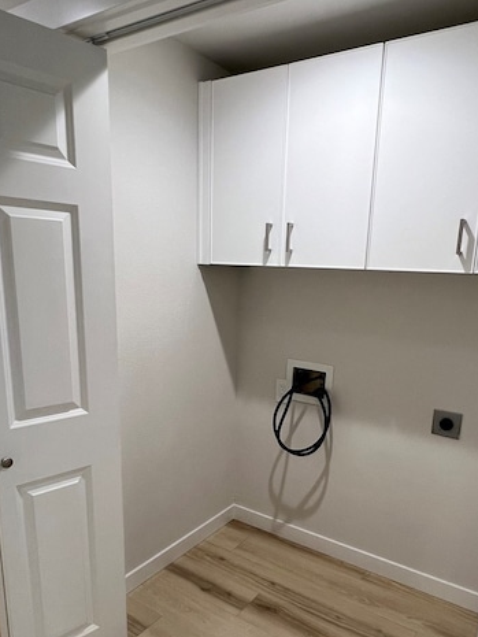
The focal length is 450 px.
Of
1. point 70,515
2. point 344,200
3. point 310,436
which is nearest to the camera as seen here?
point 70,515

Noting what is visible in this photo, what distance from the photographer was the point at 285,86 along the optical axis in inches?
78.9

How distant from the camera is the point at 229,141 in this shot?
7.14 feet

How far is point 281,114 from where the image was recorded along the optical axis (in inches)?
79.4

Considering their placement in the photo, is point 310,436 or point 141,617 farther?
point 310,436

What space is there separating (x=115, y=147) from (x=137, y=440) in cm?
125

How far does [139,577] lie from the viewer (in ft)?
6.92

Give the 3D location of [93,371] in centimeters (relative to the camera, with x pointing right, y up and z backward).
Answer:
(-48, -19, -153)

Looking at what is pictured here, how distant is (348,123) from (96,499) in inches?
66.7

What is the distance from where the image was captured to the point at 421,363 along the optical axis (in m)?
2.00

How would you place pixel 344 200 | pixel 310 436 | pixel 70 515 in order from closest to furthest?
pixel 70 515 → pixel 344 200 → pixel 310 436

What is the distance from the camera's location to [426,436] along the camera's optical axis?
2.00 m

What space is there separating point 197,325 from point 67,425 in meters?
0.99

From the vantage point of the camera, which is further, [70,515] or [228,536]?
[228,536]

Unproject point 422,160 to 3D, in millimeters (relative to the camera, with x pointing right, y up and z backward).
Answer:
(675, 557, -1699)

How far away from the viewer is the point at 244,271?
255cm

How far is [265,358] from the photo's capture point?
2.49m

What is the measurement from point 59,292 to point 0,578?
2.94 feet

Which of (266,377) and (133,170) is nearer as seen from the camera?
(133,170)

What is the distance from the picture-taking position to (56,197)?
1.43 metres

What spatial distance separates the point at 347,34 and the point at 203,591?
2.52m

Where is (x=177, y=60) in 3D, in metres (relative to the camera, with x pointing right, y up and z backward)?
(-0.25, 1.08, -2.14)

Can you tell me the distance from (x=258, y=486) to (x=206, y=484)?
32cm
